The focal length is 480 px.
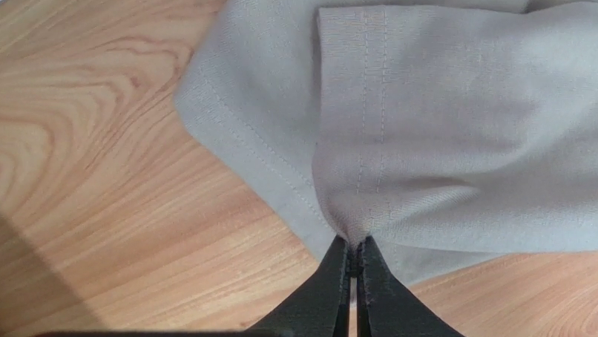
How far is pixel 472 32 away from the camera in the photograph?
17.7cm

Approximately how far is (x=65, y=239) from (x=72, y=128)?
5.7 centimetres

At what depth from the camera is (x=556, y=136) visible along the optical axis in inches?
7.28

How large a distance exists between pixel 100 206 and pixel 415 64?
0.15 metres

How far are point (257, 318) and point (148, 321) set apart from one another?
0.06 metres

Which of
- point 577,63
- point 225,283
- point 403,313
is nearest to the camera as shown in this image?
point 403,313

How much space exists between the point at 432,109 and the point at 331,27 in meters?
0.05

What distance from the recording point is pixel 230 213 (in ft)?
0.72

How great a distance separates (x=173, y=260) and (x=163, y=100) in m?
0.08

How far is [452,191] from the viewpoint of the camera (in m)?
0.19

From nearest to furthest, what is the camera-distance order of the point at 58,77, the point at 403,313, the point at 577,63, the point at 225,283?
the point at 403,313 → the point at 577,63 → the point at 58,77 → the point at 225,283

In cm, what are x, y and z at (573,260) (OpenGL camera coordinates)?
(13.2, -4.4, -21.6)

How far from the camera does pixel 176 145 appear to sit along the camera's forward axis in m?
0.21

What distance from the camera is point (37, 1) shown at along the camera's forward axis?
7.44 inches

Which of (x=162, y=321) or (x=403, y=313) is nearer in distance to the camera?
(x=403, y=313)

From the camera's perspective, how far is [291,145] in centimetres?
20.1

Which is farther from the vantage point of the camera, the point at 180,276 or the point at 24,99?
the point at 180,276

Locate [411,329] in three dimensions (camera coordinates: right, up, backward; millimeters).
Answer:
(18, -26, -75)

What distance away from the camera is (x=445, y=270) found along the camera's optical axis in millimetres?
220

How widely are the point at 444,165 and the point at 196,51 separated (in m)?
0.10

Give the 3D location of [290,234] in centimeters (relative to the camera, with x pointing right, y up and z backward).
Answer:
(-0.3, -3.1, -22.3)

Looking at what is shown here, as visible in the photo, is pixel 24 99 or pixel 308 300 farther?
pixel 24 99

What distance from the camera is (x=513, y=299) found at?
0.23m
